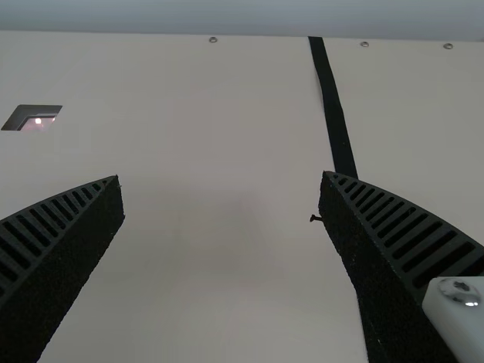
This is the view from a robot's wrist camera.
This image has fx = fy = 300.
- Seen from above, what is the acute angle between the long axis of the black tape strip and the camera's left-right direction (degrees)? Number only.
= 88
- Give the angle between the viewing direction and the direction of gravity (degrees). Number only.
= 37
